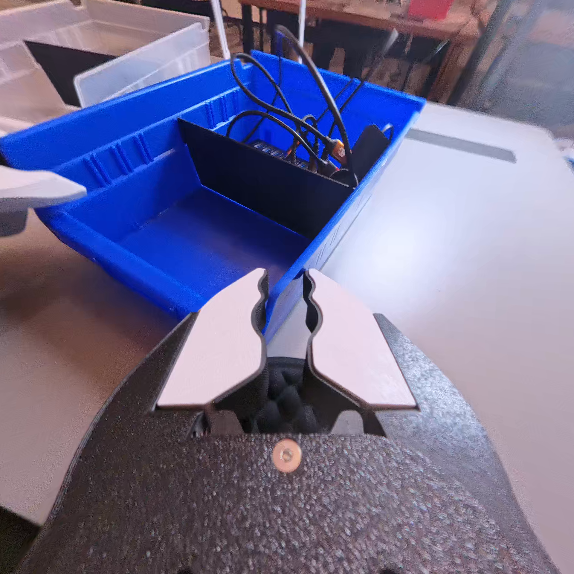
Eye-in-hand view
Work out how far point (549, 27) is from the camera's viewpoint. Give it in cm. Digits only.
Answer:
69.9
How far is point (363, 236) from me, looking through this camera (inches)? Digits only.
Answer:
10.9
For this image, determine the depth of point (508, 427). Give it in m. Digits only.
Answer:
0.178
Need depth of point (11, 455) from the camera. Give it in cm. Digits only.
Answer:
14.6
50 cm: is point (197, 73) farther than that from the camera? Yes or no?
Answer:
no
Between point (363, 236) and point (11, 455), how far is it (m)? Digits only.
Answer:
0.329
